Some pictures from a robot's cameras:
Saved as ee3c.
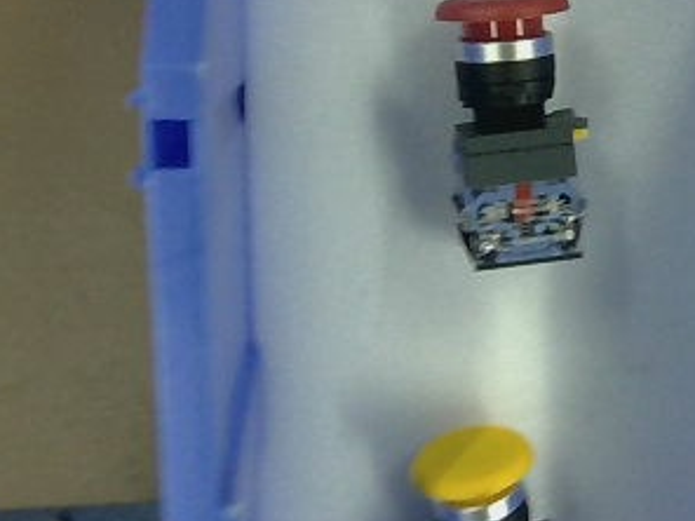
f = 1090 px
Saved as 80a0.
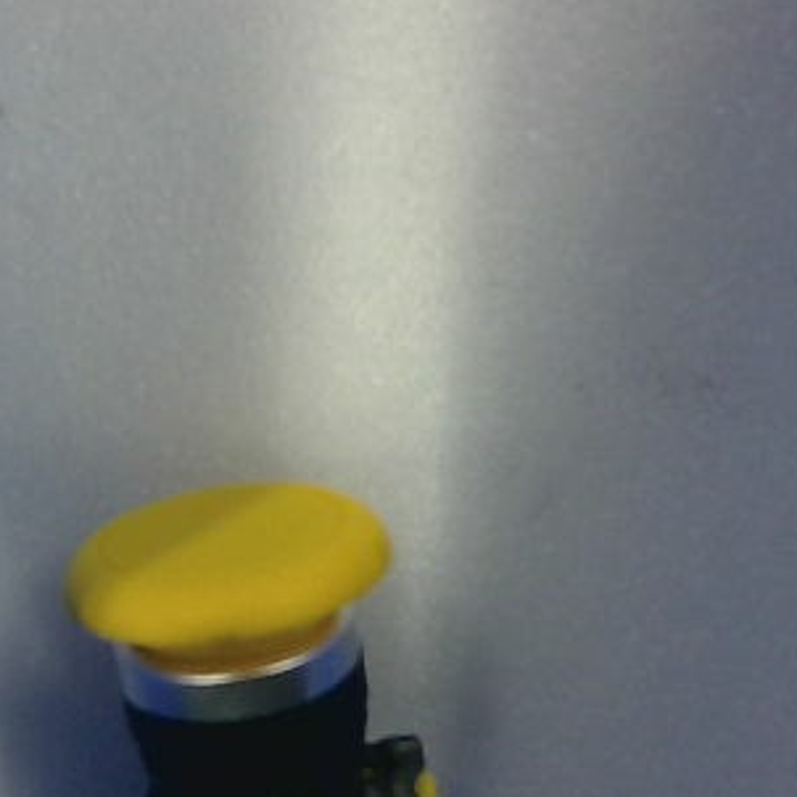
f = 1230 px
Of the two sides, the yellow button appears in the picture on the left.
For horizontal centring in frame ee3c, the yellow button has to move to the left.
